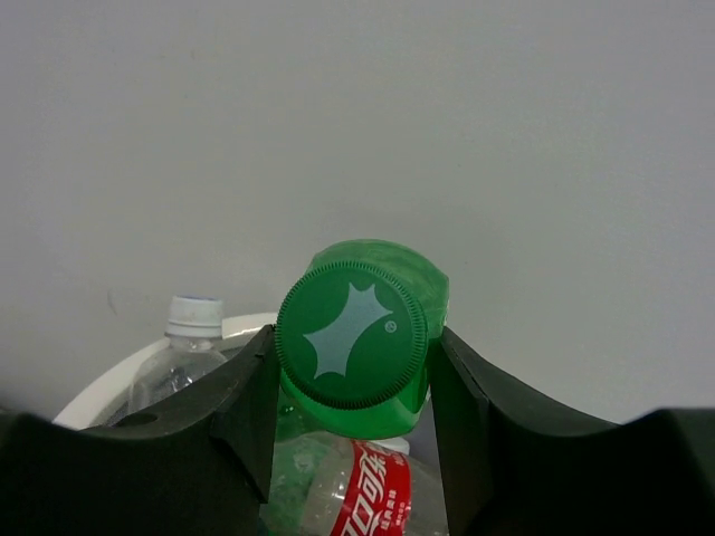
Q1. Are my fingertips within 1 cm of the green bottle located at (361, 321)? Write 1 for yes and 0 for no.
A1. 0

